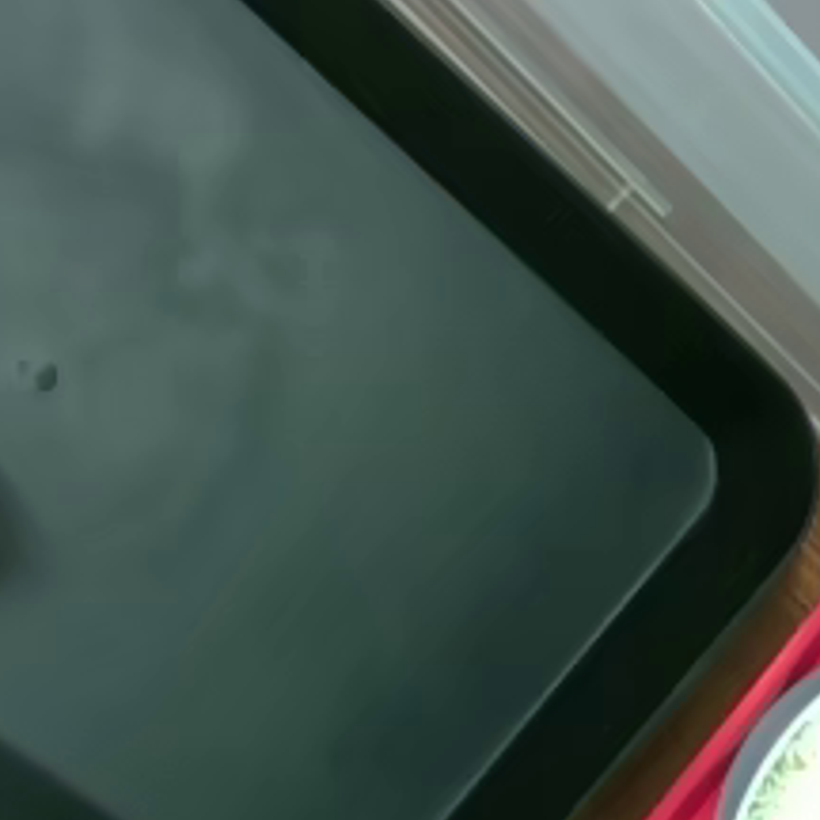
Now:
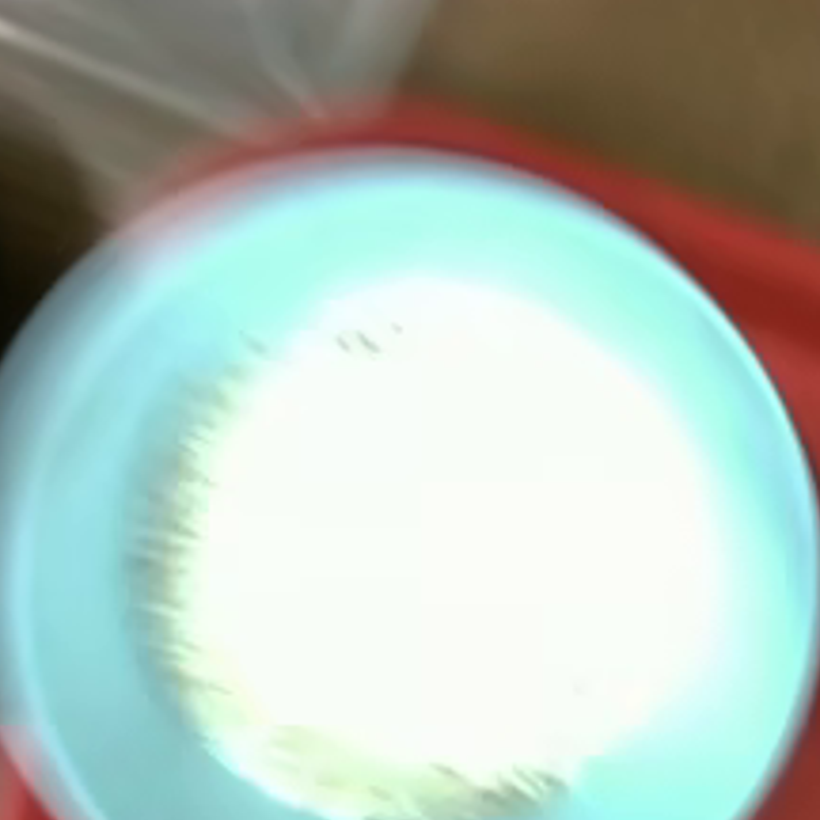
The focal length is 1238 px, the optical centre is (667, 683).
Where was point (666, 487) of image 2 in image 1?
out of view
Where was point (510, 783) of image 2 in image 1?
out of view
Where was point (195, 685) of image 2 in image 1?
out of view
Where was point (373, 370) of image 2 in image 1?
out of view
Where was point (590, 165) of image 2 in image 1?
out of view
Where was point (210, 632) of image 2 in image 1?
out of view
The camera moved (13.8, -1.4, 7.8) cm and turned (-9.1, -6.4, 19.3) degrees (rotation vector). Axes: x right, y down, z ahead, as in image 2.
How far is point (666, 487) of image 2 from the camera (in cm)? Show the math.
Match in image 1: out of view, so can't triangulate
Estimated depth ≈ 21.5 cm
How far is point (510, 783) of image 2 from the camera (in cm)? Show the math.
Match in image 1: out of view, so can't triangulate
Estimated depth ≈ 22.9 cm
